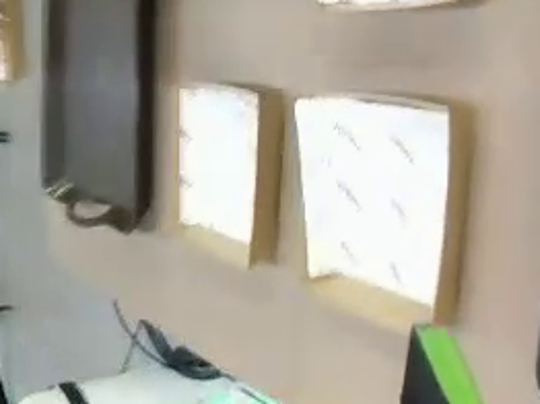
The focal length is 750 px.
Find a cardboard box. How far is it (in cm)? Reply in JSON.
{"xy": [382, 161], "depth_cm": 48.7}
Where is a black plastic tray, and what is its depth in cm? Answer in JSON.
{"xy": [97, 102], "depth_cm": 88.3}
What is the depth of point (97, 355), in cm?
291.4
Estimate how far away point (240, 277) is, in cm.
64.7
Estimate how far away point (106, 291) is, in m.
0.891
